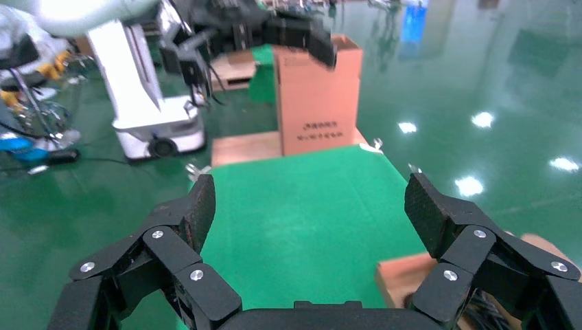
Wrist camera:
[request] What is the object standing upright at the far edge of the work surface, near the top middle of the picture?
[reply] It is a cardboard box.
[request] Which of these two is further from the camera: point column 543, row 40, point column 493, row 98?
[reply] Point column 543, row 40
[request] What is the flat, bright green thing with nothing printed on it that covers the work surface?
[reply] A green mat or cloth
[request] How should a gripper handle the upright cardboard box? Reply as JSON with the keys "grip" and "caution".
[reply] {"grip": "hold it by two opposite sides with light, even pressure", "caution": "avoid squeezing hard enough to crush the cardboard"}
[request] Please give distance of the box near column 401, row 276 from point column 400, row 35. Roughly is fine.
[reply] 13 feet
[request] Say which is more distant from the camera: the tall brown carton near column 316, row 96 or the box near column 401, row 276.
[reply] The tall brown carton
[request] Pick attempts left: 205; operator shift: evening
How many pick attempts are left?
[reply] There are 205 pick attempts left.
